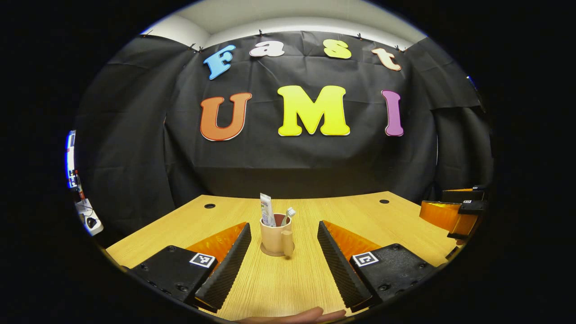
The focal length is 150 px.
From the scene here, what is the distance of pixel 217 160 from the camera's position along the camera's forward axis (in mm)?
671

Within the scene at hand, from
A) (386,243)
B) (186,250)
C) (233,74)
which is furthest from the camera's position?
(233,74)

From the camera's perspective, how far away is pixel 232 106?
2.150 ft

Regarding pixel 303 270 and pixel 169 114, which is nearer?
pixel 303 270

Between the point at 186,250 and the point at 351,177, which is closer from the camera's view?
the point at 186,250

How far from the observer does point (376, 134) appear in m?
0.62

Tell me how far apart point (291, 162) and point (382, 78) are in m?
0.80

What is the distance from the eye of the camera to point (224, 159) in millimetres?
672

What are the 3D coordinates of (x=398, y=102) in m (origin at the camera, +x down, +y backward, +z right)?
(-0.409, -0.562, 0.656)

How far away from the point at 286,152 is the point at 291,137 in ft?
0.27

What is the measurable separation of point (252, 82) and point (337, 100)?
1.507ft

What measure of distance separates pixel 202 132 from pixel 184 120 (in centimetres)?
14.4

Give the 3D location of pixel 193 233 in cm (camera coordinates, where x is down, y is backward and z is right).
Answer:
(24.1, -33.2, -28.6)

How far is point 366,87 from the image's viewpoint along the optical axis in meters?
0.60

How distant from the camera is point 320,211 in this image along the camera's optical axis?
544 millimetres

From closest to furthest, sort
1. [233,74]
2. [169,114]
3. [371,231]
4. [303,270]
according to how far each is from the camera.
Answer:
[303,270] → [371,231] → [169,114] → [233,74]

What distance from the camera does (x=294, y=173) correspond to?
677mm

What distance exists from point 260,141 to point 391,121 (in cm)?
71.4

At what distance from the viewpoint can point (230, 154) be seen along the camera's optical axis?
670 mm

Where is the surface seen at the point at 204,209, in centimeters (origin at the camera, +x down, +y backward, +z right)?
(21.7, -51.8, -34.2)

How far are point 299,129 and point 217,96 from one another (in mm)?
504

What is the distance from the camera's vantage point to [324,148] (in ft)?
2.15
